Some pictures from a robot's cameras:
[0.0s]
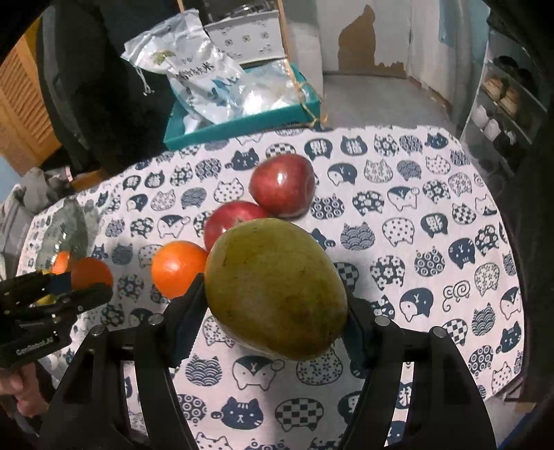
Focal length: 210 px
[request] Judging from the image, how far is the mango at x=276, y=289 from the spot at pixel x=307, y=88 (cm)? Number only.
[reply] 42.8
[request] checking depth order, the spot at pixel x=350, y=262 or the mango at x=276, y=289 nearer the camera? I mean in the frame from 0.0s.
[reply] mango at x=276, y=289
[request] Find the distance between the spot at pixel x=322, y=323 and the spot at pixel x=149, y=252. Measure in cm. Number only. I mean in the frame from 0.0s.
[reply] 24.8
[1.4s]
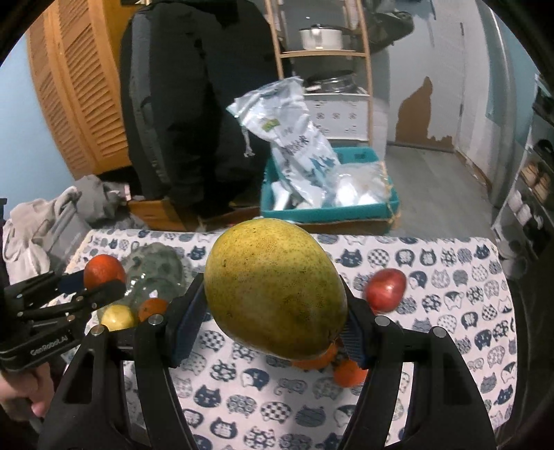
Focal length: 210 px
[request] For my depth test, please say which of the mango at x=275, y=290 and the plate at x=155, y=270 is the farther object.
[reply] plate
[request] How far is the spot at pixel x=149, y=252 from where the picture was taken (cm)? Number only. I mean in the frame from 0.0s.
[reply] 24.9
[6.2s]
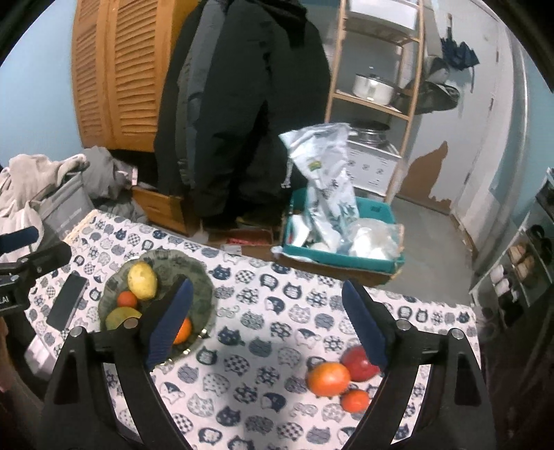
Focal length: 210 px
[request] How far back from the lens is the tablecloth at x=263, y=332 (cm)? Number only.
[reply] 33.2
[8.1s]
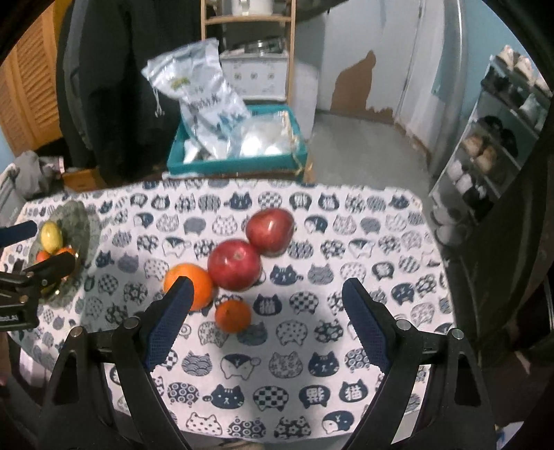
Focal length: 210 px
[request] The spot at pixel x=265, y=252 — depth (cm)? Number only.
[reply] 29.1
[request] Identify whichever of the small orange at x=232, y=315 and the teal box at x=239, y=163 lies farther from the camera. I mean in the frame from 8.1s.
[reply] teal box
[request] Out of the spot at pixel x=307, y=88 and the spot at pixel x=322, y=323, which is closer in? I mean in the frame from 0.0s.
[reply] spot at pixel x=322, y=323
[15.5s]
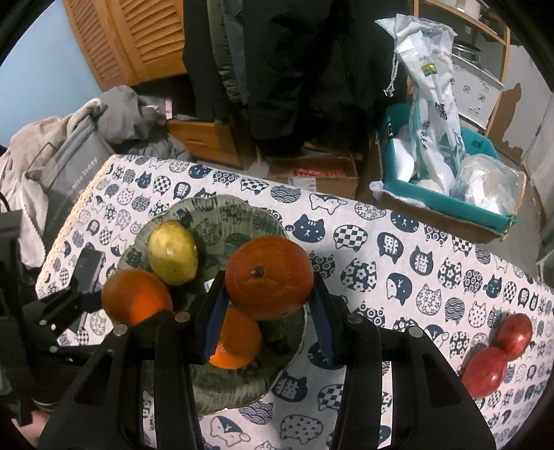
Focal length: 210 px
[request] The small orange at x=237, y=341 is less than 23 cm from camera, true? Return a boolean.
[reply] True
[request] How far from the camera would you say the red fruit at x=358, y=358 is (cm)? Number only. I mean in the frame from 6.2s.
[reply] 26.5
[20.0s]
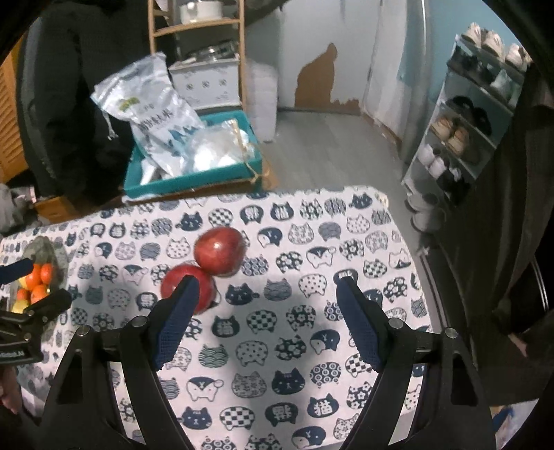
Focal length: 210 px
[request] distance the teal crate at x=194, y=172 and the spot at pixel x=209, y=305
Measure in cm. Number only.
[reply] 30.0
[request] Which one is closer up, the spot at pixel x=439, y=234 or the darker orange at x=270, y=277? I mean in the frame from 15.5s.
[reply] darker orange at x=270, y=277
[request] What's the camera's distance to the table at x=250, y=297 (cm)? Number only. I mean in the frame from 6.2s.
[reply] 37.1
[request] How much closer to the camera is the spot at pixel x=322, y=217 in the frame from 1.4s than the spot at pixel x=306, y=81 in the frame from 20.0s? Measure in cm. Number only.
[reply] 77.6
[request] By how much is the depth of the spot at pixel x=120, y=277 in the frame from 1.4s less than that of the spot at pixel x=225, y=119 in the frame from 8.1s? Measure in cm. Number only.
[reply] 36.3
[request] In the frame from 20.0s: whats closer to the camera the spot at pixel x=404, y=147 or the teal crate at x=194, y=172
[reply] teal crate at x=194, y=172
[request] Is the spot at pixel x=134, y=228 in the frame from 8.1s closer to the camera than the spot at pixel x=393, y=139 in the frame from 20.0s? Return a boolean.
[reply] True
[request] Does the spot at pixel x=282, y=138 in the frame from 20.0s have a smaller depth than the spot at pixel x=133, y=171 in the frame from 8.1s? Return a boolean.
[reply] False
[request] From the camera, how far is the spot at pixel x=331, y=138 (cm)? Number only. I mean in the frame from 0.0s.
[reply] 27.2
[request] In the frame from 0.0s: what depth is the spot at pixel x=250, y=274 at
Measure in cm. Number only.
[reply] 8.3
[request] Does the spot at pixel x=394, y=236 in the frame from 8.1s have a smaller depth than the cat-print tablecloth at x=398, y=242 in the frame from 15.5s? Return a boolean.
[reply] False
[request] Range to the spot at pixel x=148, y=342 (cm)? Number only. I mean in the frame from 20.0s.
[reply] 6.3
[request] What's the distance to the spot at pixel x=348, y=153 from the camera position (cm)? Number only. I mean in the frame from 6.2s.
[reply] 65.0
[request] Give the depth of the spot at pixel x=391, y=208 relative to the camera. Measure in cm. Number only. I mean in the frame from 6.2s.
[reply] 136.4
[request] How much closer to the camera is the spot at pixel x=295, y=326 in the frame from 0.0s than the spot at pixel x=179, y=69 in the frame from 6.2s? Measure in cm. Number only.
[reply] 38.7
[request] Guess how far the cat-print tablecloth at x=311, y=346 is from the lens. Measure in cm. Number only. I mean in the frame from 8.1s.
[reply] 24.1
